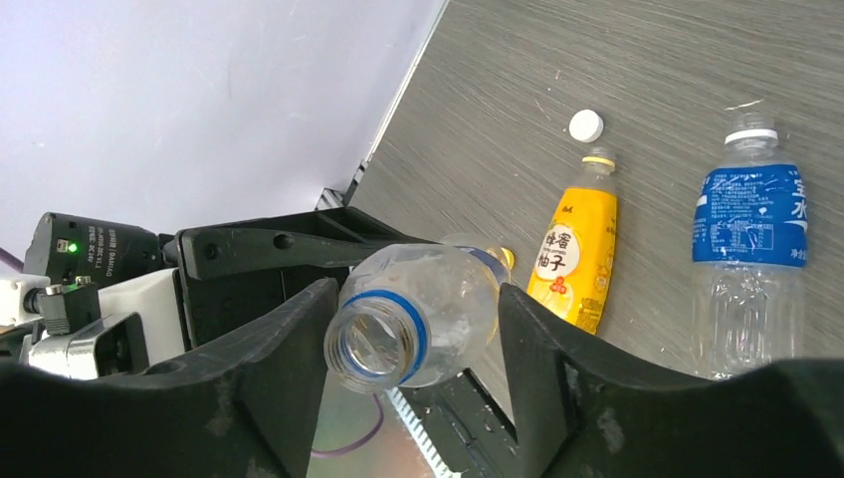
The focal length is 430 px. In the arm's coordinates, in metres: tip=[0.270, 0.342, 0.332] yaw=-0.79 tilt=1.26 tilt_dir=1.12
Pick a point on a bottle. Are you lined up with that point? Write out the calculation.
Bottle: pixel (751, 219)
Where the gripper would land if lowered vertically: (686, 319)
Offset right in the picture ≈ 0.064 m
Offset up in the picture ≈ 0.063 m
Picture right, in the arm's axes = (cos(yaw), sin(yaw)) = (cos(-0.79), sin(-0.79)) = (0.704, -0.710)
Picture up, in the arm's axes = (-sin(yaw), cos(yaw)) = (0.710, 0.704)
Move = offset right × picture right + offset up × picture up = 0.064 × (0.704, -0.710) + 0.063 × (0.710, 0.704) = (0.090, -0.001) m
Target = tip + move = (0.270, 0.342) + (0.090, -0.001) = (0.360, 0.341) m
Length of the move = √(0.090² + (-0.001)²) = 0.090 m
Lined up (within 0.02 m)? 0.090 ≥ 0.02, so no
